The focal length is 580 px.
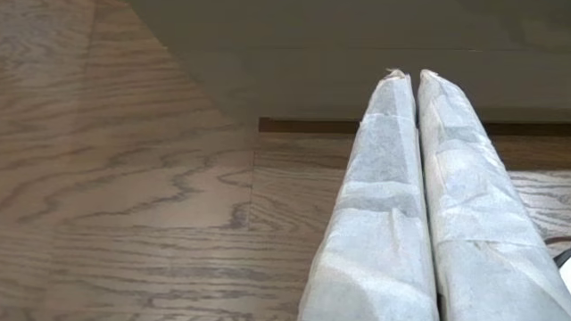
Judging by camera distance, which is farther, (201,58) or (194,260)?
(194,260)

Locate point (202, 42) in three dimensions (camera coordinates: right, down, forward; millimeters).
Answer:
(-83, -123, 615)

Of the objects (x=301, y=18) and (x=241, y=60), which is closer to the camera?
(x=301, y=18)

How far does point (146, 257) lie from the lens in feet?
3.062

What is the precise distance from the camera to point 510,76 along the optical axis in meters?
0.645

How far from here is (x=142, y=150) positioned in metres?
0.980

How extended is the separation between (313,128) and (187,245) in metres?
0.265

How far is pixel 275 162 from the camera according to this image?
3.112 ft

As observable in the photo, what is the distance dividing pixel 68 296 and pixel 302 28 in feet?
1.971

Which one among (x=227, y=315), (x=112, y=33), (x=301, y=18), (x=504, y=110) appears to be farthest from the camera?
(x=112, y=33)

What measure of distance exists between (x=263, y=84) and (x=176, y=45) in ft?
0.458

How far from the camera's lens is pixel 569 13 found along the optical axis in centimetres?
49.0

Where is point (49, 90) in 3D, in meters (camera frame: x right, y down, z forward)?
(-0.387, -0.118, 1.024)

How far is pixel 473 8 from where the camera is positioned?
49.4cm

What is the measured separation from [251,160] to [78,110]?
0.987 ft

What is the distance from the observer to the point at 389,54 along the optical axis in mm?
611

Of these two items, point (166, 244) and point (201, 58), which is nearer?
point (201, 58)

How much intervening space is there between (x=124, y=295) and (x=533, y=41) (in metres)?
0.688

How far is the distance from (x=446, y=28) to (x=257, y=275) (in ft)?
1.682

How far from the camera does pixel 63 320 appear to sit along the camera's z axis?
3.048 feet

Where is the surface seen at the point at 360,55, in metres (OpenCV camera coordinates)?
(0.082, -0.112, 0.617)

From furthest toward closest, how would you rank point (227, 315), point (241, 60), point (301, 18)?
point (227, 315)
point (241, 60)
point (301, 18)

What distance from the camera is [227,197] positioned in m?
0.943
